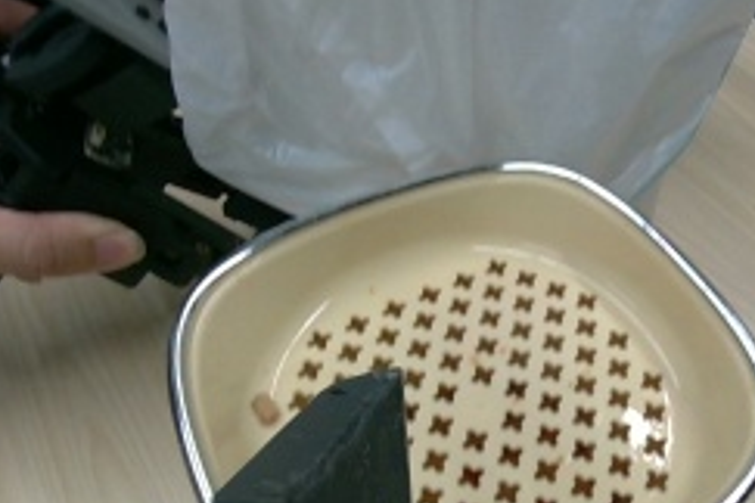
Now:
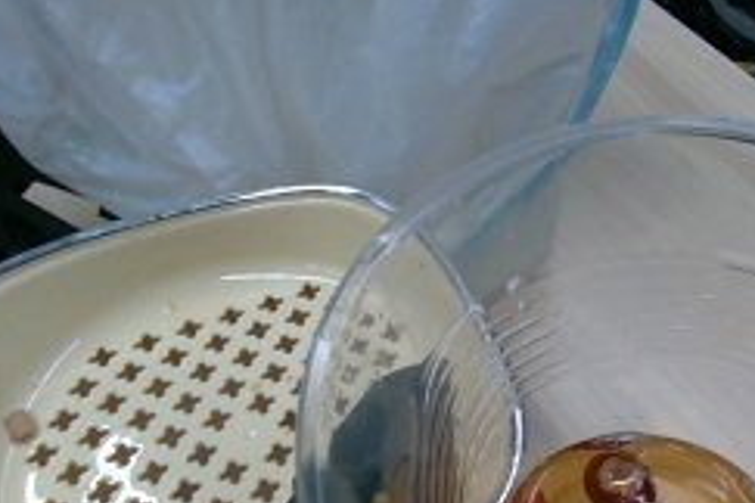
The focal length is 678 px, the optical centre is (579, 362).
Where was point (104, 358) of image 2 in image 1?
[321, 341]
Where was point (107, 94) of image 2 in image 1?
[308, 84]
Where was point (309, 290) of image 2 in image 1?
[496, 266]
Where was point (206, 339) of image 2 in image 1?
[412, 318]
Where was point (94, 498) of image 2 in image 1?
hidden
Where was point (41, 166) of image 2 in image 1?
[208, 163]
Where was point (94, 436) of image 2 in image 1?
hidden
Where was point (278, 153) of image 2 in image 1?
[469, 133]
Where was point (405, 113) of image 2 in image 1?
[597, 87]
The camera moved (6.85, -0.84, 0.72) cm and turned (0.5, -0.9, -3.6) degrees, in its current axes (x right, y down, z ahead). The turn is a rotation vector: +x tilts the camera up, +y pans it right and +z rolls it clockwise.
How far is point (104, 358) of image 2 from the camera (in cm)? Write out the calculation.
Same point in image 1: (321, 341)
Lens distortion: small
Without the rotation = (321, 341) rotated by (-0.5, 0.9, 3.6) degrees = (335, 331)
Shift in x = 335 - 104 = 231 px
Pixels from centre = 335 - 579 = -244 px
Depth = (focal length * move right - pixels from centre * move ahead) / shift = (678 * 6.85 - (-244) * 0.72) / 231 = (4644.3 - (-175.68)) / 231 = 4819.98 / 231 = 20.9 cm
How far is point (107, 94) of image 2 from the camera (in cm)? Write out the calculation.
Same point in image 1: (308, 84)
Lens distortion: small
Without the rotation = (308, 84) rotated by (-0.5, 0.9, 3.6) degrees = (339, 77)
Shift in x = 339 - 107 = 232 px
Pixels from centre = 339 - 579 = -240 px
Depth = (focal length * move right - pixels from centre * move ahead) / shift = (678 * 6.85 - (-240) * 0.72) / 232 = (4644.3 - (-172.8)) / 232 = 4817.1 / 232 = 20.8 cm
